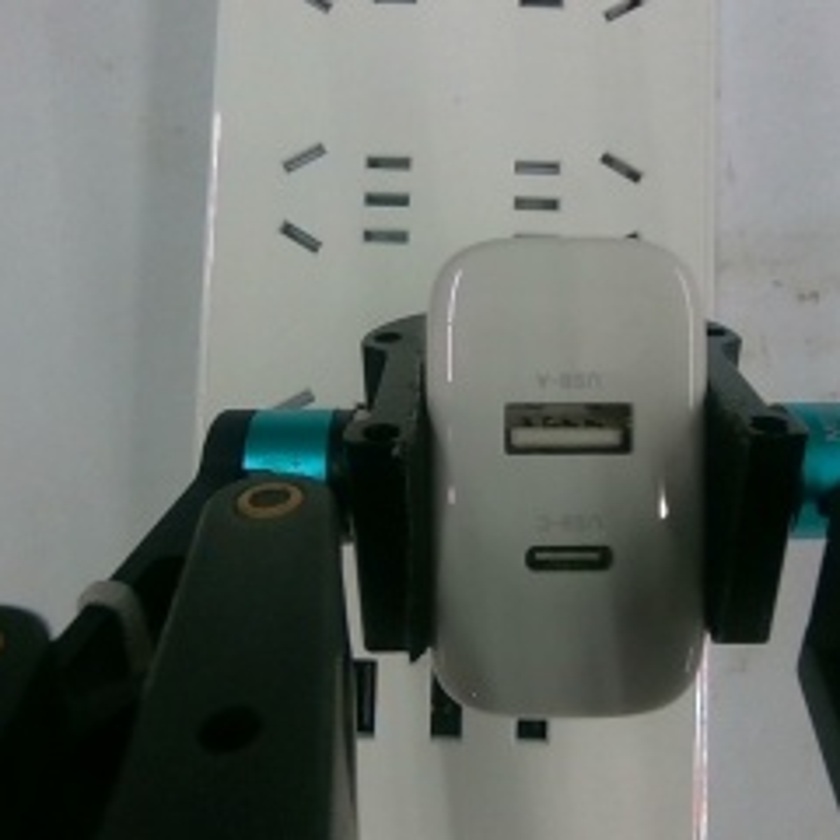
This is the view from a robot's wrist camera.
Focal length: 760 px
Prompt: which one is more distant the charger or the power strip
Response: the power strip

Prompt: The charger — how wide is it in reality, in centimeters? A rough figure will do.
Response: approx. 3 cm

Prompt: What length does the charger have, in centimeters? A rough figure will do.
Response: approx. 6 cm

